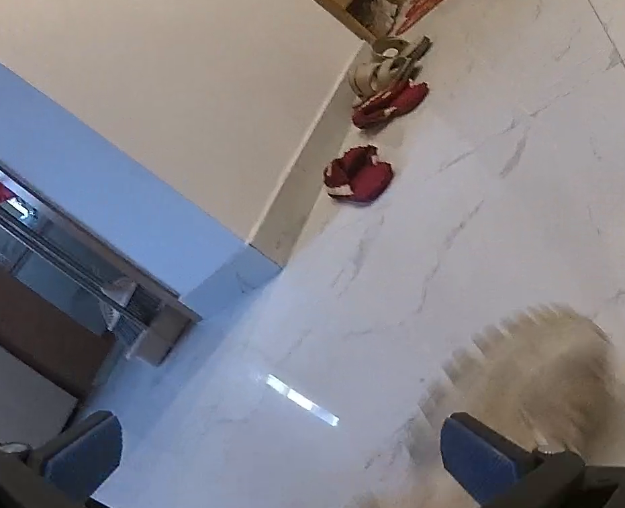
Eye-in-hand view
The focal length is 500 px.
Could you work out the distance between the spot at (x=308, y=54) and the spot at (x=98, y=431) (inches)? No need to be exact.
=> roughly 57 inches
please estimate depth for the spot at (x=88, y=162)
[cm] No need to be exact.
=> roughly 101 centimeters
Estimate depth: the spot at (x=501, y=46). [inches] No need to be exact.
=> roughly 34 inches
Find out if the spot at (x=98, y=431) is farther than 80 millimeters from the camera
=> yes
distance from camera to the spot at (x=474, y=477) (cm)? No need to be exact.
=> roughly 10 centimeters
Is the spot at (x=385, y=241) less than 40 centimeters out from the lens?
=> no
